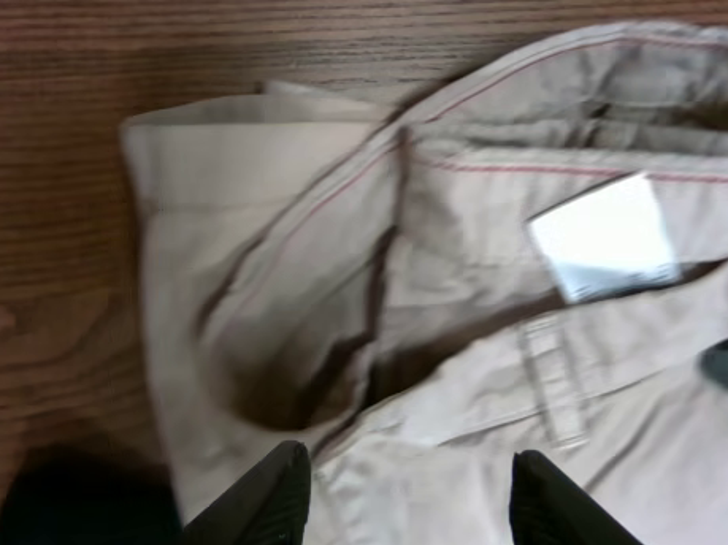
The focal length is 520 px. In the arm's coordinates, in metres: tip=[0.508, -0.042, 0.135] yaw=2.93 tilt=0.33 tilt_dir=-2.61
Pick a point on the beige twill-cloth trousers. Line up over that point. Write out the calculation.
Beige twill-cloth trousers: pixel (351, 293)
Going straight down, the gripper lands at: (336, 293)
Gap right in the picture ≈ 0.006 m
Gap up in the picture ≈ -0.001 m
Picture right, in the arm's axes = (cos(yaw), sin(yaw)) = (cos(2.93), sin(2.93)) = (-0.978, 0.210)
Picture up, in the arm's axes = (-sin(yaw), cos(yaw)) = (-0.210, -0.978)
Move = gap right × picture right + gap up × picture up = 0.006 × (-0.978, 0.210) + (-0.001) × (-0.210, -0.978) = (-0.006, 0.002) m
Target = tip + move = (0.508, -0.042) + (-0.006, 0.002) = (0.502, -0.040) m
Length of the move = √((-0.006)² + 0.002²) = 0.006 m
Lined up before the move (within 0.02 m)? 0.006 < 0.02, so yes
